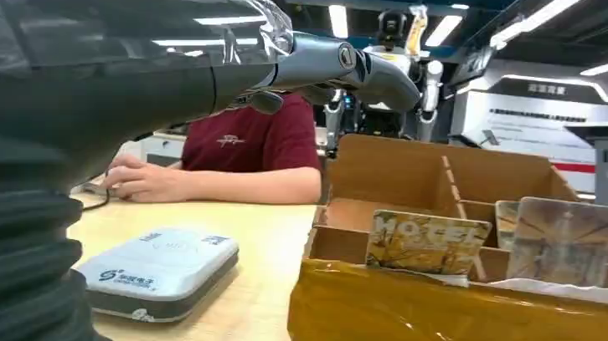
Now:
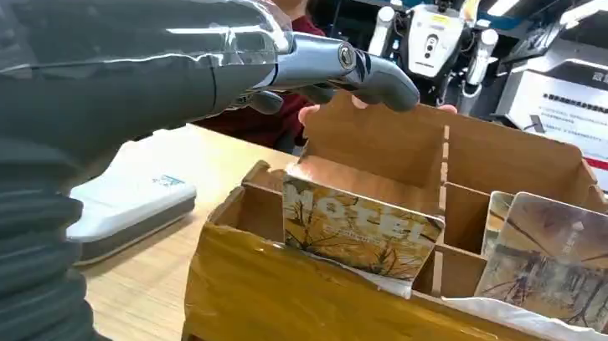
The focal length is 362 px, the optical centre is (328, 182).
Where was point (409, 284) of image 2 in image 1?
[465, 276]
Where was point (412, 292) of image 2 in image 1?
[469, 282]
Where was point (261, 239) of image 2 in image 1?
[348, 264]
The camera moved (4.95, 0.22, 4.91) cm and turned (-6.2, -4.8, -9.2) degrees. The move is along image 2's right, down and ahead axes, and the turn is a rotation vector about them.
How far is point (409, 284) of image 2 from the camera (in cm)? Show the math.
Match in image 1: (465, 276)
Lens distortion: small
With the camera's turn undone = (465, 276) rotated by (6.2, 4.8, 9.2) degrees = (483, 261)
Parallax in x = 483 - 409 = 74 px
Pixels from centre = 483 - 328 = 155 px
Depth = (focal length * move right - pixels from centre * move ahead) / parallax = (362 * 4.95 - 155 * 4.91) / 74 = (1791.9 - 761.05) / 74 = 1030.85 / 74 = 13.9 cm
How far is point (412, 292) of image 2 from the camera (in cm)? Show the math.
Match in image 1: (469, 282)
Lens distortion: small
With the camera's turn undone = (469, 282) rotated by (6.2, 4.8, 9.2) degrees = (486, 267)
Parallax in x = 486 - 412 = 74 px
Pixels from centre = 486 - 328 = 158 px
Depth = (focal length * move right - pixels from centre * move ahead) / parallax = (362 * 4.95 - 158 * 4.91) / 74 = (1791.9 - 775.78) / 74 = 1016.12 / 74 = 13.7 cm
